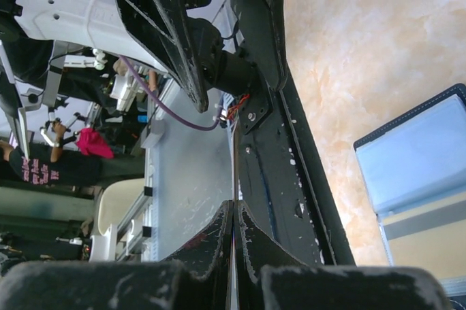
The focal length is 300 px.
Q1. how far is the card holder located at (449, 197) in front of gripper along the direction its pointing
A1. 4.0 cm along the approach axis.

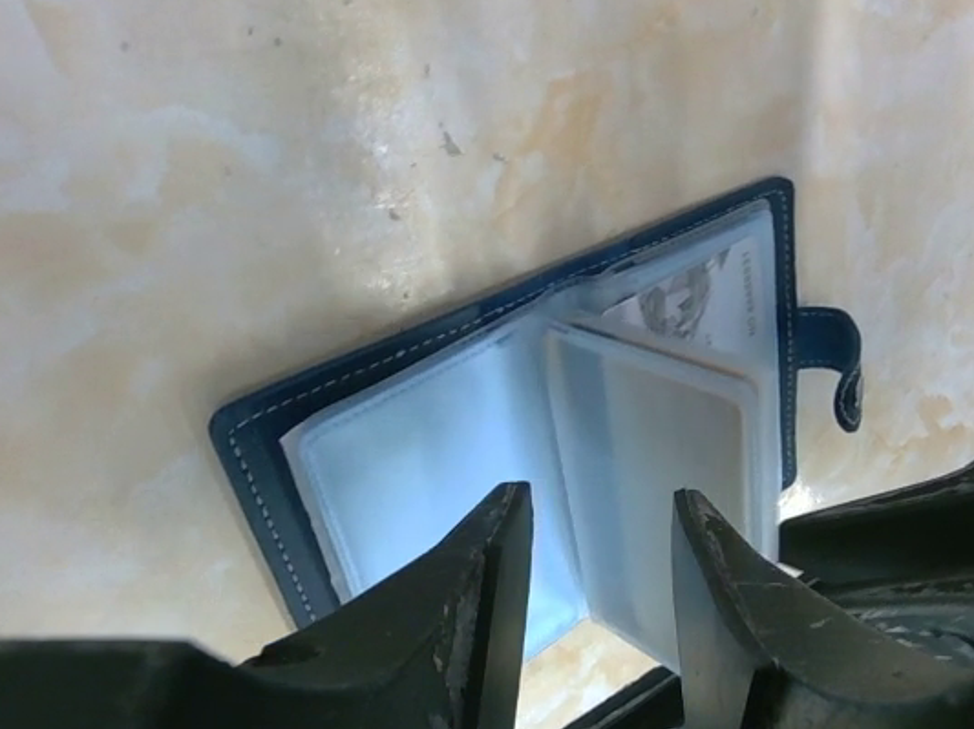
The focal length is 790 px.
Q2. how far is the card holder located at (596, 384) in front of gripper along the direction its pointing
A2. 2.8 cm along the approach axis.

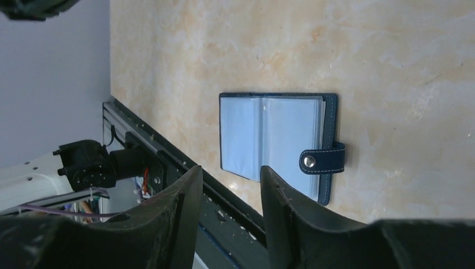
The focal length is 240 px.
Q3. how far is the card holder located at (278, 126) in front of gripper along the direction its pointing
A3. 8.9 cm along the approach axis.

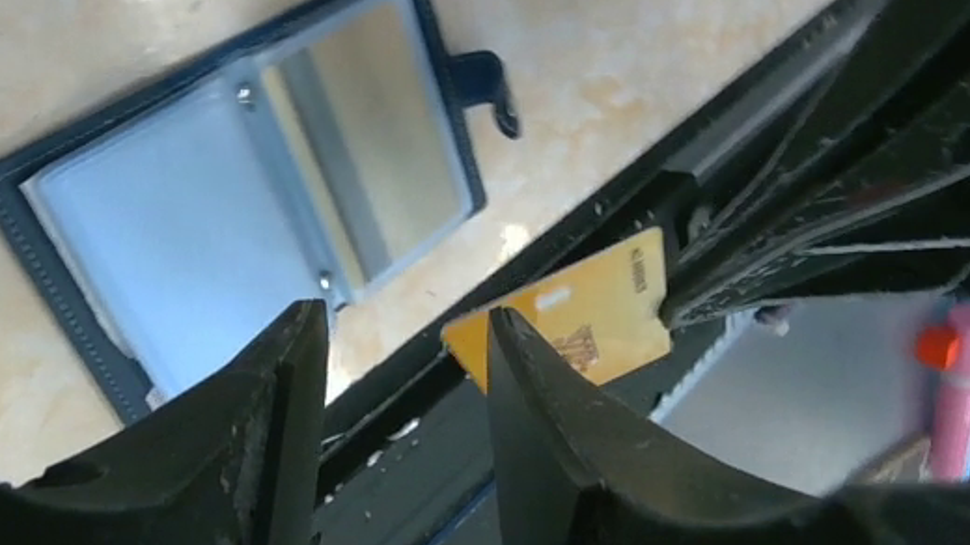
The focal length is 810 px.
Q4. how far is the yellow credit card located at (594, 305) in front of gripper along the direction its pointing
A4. 2.7 cm along the approach axis.

